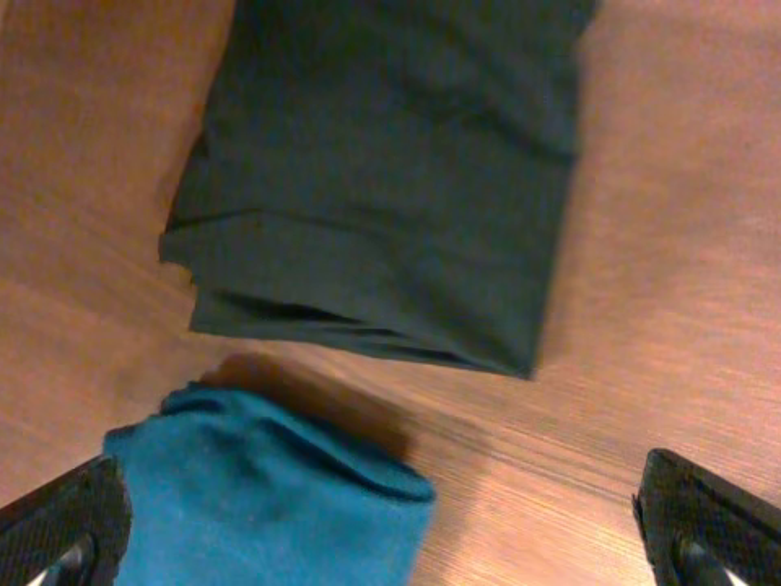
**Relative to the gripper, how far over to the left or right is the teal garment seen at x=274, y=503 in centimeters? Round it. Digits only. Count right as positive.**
-6

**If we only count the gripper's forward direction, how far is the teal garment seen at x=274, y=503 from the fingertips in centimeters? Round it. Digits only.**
13

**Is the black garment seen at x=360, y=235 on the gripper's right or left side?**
left

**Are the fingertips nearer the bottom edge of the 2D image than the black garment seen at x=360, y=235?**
yes

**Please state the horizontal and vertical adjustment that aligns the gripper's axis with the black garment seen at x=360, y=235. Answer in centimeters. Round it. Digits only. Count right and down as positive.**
(-1, 2)

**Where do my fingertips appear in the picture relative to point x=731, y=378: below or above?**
below

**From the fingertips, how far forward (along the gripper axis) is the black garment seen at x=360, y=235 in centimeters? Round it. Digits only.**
19

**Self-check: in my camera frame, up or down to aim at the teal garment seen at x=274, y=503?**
down

